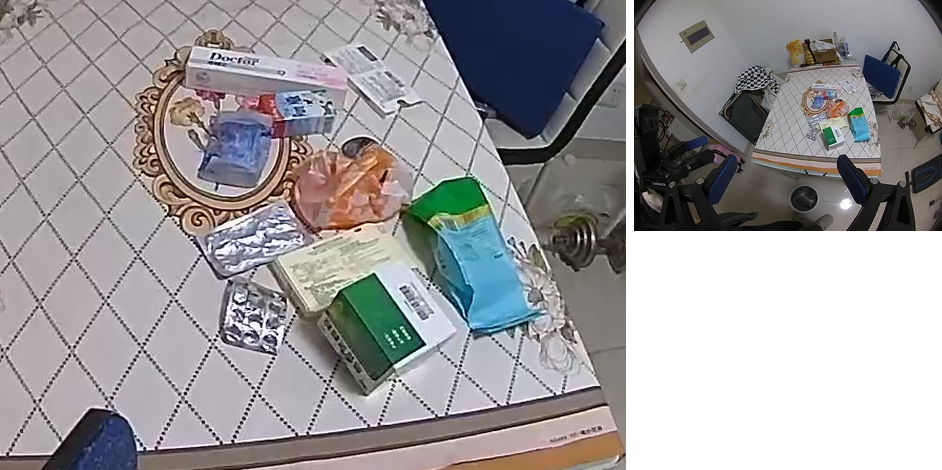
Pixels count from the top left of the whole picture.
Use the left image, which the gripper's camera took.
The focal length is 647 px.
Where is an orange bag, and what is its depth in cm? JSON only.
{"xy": [348, 188], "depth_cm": 69.6}
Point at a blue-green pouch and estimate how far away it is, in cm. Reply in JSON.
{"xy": [472, 252], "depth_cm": 69.5}
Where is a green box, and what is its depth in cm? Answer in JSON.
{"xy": [390, 330], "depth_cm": 55.0}
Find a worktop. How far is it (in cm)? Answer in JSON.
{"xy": [78, 185], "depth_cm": 64.6}
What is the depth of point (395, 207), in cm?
70.7
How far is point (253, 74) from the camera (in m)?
0.790
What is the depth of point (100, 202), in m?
0.641
